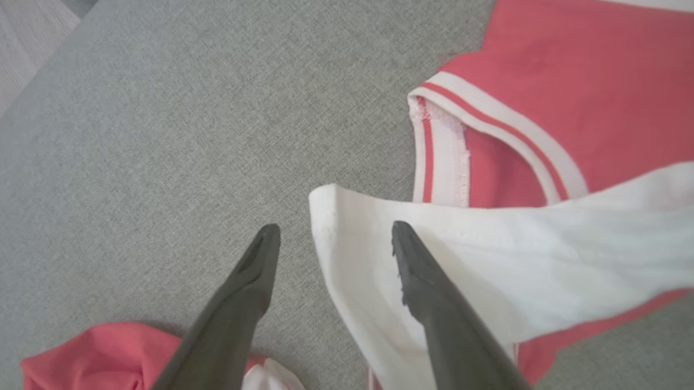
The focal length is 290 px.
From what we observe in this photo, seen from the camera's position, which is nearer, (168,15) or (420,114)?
(420,114)

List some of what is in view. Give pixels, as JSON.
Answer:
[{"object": "white sleeve", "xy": [547, 246]}]

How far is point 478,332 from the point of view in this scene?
64 mm

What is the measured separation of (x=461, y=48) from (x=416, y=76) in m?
0.024

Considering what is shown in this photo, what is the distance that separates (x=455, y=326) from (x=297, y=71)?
0.444 feet

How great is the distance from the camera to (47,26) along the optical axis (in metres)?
0.619

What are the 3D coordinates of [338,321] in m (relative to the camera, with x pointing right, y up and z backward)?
(-0.004, -0.064, -0.143)

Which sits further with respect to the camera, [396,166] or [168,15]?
[168,15]

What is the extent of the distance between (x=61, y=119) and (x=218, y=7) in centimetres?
12.9

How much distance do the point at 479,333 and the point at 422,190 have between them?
77 millimetres

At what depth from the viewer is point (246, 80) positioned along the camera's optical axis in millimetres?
154

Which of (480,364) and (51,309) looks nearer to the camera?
(480,364)

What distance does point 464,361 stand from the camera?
61 mm

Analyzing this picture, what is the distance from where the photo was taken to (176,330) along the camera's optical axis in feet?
0.507

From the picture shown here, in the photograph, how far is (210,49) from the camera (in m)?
0.159

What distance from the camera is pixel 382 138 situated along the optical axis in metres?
0.143

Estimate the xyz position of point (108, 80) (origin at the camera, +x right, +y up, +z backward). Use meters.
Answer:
(-0.148, 0.072, -0.172)

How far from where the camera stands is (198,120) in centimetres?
15.7
